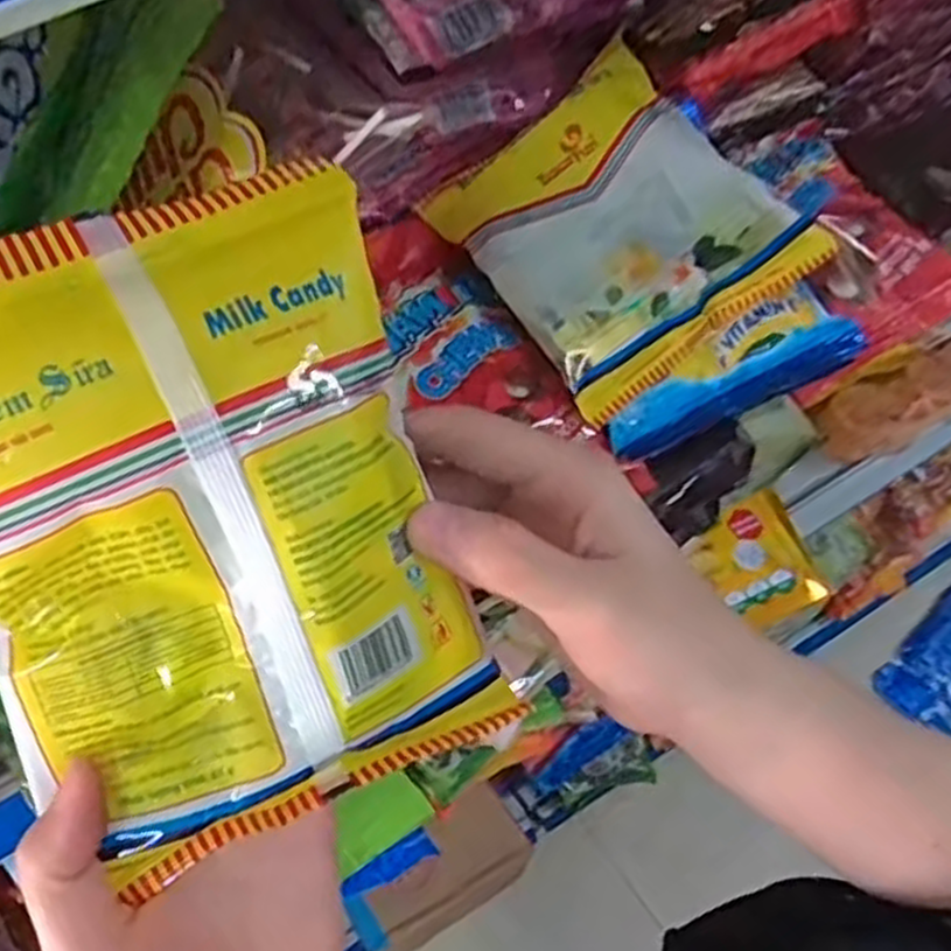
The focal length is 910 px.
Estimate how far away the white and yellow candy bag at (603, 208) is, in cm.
42.8
